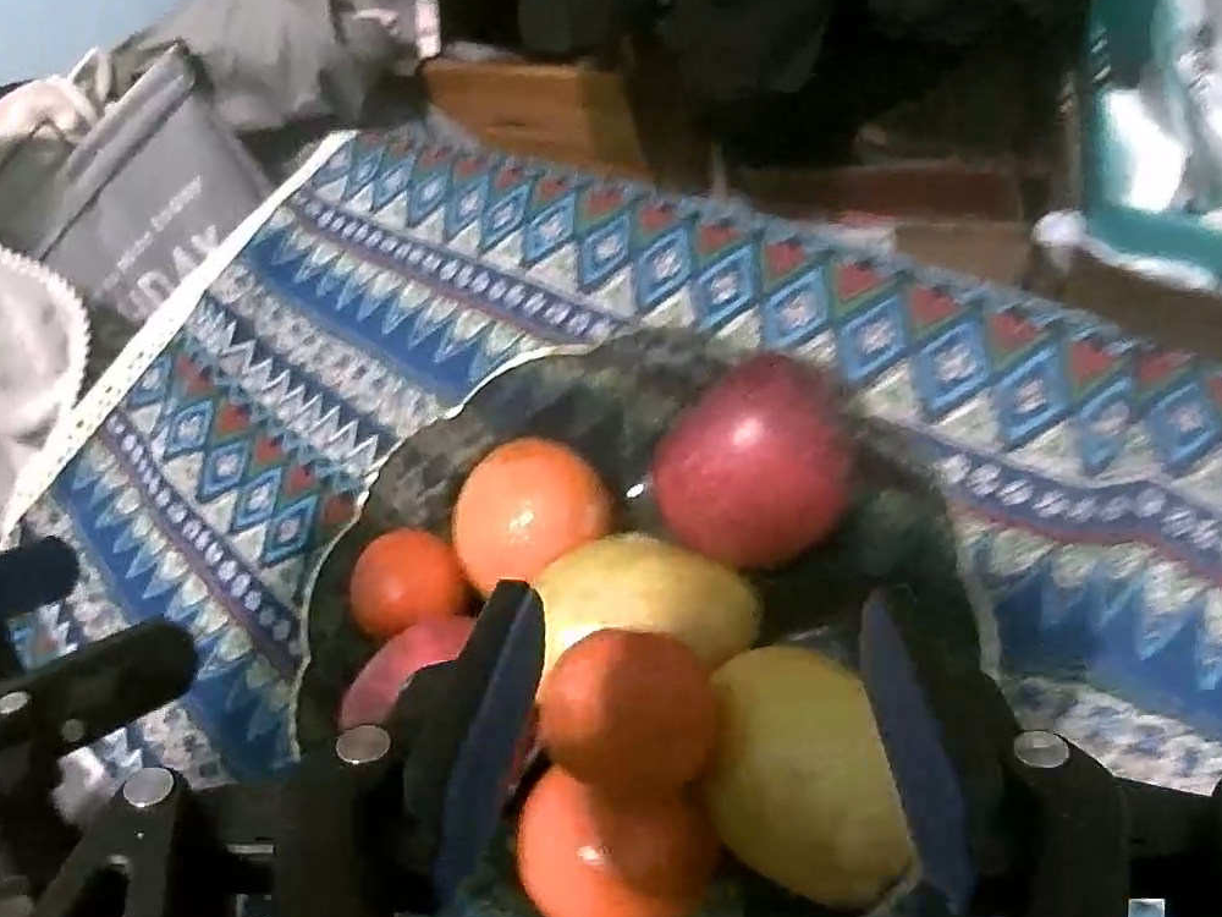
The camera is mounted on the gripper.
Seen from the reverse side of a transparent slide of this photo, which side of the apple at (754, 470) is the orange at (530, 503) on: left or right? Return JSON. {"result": "right"}
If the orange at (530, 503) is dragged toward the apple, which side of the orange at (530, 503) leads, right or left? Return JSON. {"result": "right"}
